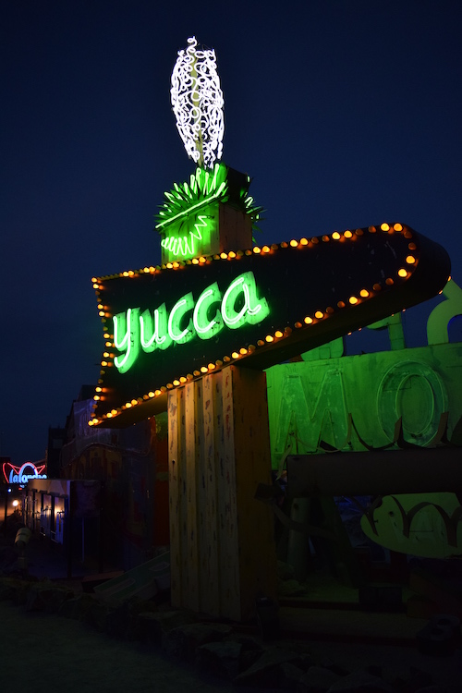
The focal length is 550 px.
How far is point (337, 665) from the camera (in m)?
4.953
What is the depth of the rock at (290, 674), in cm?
482.4
